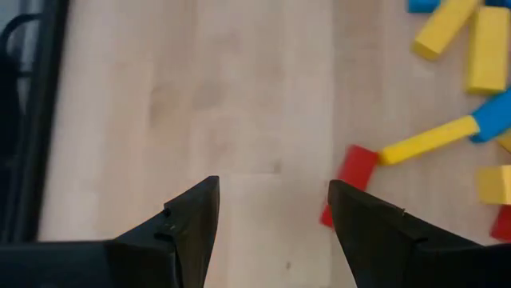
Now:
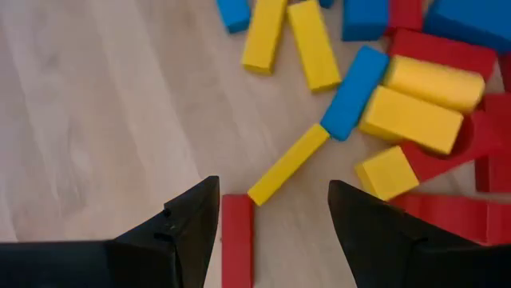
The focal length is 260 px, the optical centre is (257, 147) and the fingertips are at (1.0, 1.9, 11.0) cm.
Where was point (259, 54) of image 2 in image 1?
[434, 38]
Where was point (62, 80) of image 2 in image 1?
out of view
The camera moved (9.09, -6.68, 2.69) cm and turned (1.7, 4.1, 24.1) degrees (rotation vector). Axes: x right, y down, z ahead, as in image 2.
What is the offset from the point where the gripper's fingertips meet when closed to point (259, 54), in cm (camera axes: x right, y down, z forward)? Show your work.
Same point in image 1: (434, 38)
Lens distortion: small
With the camera's turn undone = (434, 38) rotated by (-1.7, -4.1, -24.1) degrees = (352, -5)
Disparity in x = 352 - 259 = 93 px
Pixels from centre = 352 - 257 = 95 px
Depth = (focal length * move right - pixels from centre * move ahead) / disparity = (260 * 9.09 - 95 * 2.69) / 93 = (2363.4 - 255.55) / 93 = 2107.85 / 93 = 22.7 cm
Right of the camera = (x - centre x) * depth / focal length = (259 - 257) * 22.7 / 260 = 0.2 cm
Down from the camera = (y - centre y) * depth / focal length = (54 - 147) * 22.7 / 260 = -8.1 cm
From the fingertips = (right, down, depth) - fingertips = (0.2, -8.1, 22.7) - (1.0, 1.9, 11.0) = (-0.8, -10.0, 11.7) cm
Would closing now pinch that exact spot? no
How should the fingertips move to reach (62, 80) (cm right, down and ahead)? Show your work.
Same point in image 1: out of view, so can't triangulate
Depth by eye ≈ 25.6 cm
Right of the camera ≈ -19.5 cm
Down from the camera ≈ -6.7 cm
From the fingertips = (right, down, depth) - fingertips = (-19.5, -6.7, 25.6) - (1.0, 1.9, 11.0) = (-20.5, -8.6, 14.6) cm
Would closing now pinch that exact spot? no
